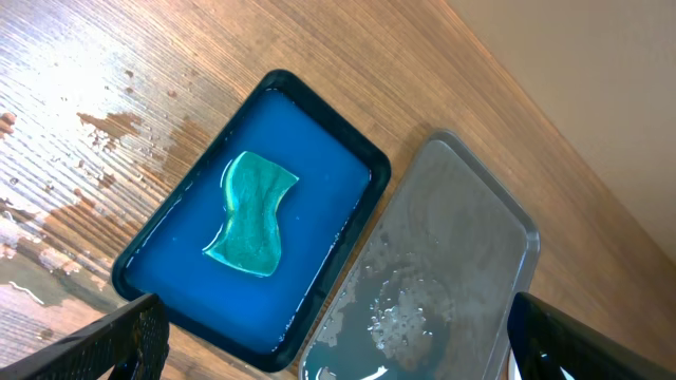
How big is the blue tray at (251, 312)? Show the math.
True size ≈ 28.0 cm
Edges: (188, 329), (352, 127)
Size in the image = sqrt((352 - 188)^2 + (329 - 127)^2) = 260 px
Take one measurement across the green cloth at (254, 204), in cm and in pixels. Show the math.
True size ≈ 11.6 cm
Edges: (238, 269), (266, 160)
Size in the image = sqrt((266 - 238)^2 + (269 - 160)^2) = 113 px
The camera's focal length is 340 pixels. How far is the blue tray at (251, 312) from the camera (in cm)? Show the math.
Distance from the camera = focal length * true size / size in the image = 340 * 28.0 / 260 = 36.6 cm
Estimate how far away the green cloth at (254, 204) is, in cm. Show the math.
Distance from the camera = focal length * true size / size in the image = 340 * 11.6 / 113 = 34.9 cm
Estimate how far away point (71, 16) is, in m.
0.320
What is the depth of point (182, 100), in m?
0.355
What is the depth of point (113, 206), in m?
0.315
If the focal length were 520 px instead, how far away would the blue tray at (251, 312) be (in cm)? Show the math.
Distance from the camera = focal length * true size / size in the image = 520 * 28.0 / 260 = 56.0 cm
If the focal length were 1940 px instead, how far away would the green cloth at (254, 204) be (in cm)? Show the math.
Distance from the camera = focal length * true size / size in the image = 1940 * 11.6 / 113 = 199.2 cm
